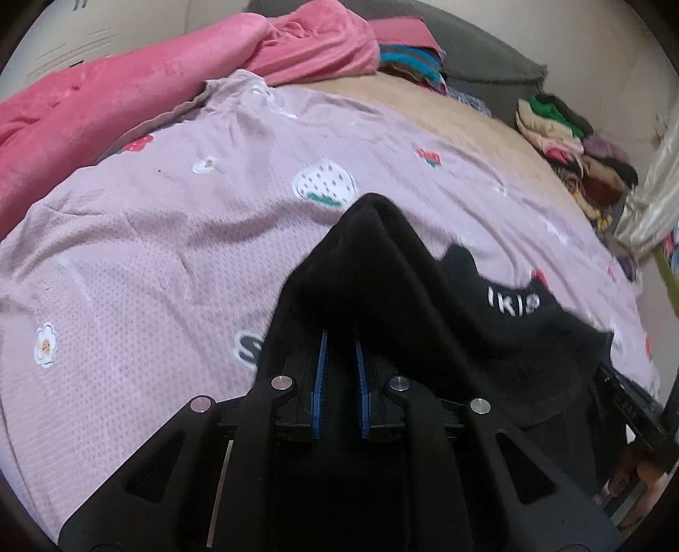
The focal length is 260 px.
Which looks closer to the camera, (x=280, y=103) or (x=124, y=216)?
(x=124, y=216)

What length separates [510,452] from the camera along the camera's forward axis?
0.04 metres

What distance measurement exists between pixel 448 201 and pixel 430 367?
0.27 meters

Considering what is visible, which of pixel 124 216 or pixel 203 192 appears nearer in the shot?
pixel 124 216

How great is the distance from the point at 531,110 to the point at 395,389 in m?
1.97

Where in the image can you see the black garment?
(382, 271)

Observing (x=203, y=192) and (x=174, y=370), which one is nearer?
(x=174, y=370)

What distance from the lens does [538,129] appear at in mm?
1056

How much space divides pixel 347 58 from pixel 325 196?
33.64 inches

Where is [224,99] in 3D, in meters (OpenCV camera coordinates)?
(-0.194, -0.289, 0.344)

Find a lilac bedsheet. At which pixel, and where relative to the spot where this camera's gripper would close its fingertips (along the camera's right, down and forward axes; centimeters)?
[169,237], offset (-12.0, -5.8, 2.6)

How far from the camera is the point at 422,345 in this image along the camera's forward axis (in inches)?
3.80

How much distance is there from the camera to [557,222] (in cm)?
40.5

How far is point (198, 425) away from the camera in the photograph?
2.11 inches

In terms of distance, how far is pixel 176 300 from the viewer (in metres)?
0.14

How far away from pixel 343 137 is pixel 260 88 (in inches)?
7.45

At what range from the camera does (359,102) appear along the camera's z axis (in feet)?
1.44

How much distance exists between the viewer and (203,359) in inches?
5.05

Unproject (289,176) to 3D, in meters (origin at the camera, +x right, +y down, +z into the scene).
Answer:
(-0.046, -0.087, 0.228)
